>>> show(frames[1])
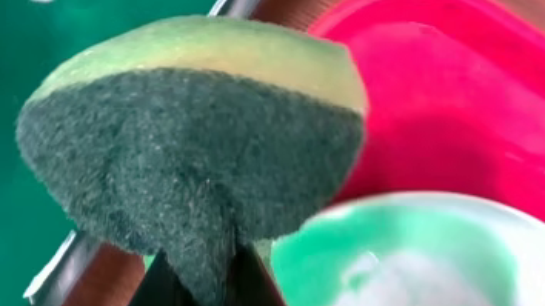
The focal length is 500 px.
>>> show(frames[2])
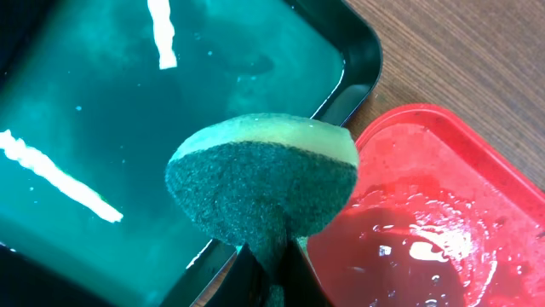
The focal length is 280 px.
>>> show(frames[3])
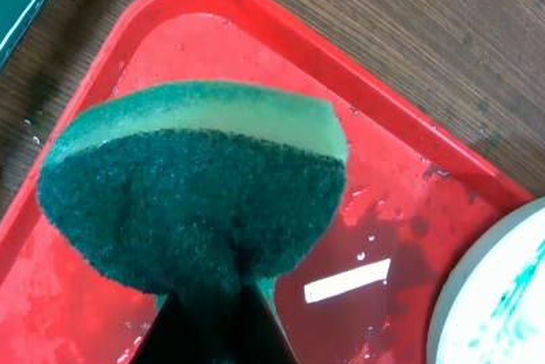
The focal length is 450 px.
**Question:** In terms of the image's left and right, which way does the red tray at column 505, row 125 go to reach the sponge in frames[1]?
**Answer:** left

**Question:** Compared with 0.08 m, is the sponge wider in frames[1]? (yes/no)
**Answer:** No.

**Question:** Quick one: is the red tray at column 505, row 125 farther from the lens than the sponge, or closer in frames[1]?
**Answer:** farther

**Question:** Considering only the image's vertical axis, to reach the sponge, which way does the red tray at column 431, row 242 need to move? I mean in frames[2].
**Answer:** up

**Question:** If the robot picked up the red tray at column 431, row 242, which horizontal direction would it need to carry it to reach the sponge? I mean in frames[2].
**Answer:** left

